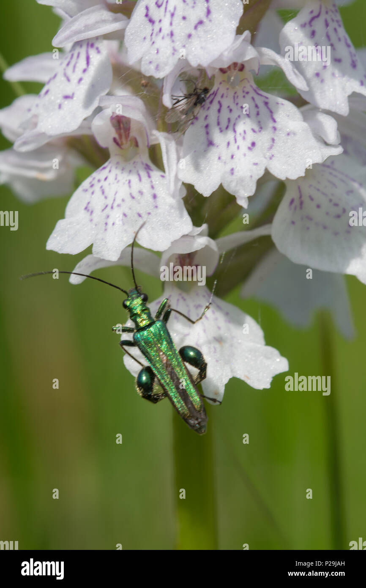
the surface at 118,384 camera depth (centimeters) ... 9
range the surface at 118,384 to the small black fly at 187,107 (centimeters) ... 3
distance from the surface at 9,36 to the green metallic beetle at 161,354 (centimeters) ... 4
